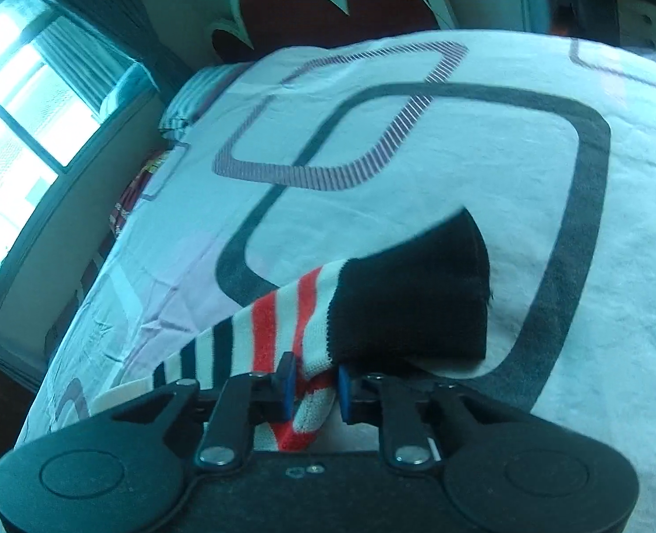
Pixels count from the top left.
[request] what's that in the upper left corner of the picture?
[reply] it's a bright window with curtains beside it.
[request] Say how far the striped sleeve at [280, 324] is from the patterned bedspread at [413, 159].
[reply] 13.9 centimeters
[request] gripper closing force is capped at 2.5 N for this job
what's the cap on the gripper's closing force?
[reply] the closing force is capped at 2.5 N.
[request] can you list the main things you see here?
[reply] bed, striped knit item, pillow, window, curtains, headboard, black gripper
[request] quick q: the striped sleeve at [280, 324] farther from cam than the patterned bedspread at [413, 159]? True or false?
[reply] false
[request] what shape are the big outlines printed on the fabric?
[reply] rounded rectangles
